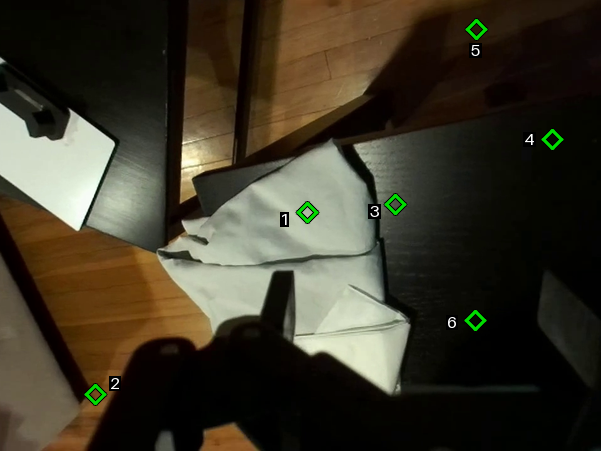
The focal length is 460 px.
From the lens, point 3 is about 367 mm away.
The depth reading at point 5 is 994 mm.
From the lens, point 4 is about 313 mm away.
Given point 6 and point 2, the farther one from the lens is point 2.
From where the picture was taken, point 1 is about 381 mm away.
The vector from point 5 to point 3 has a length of 816 mm.
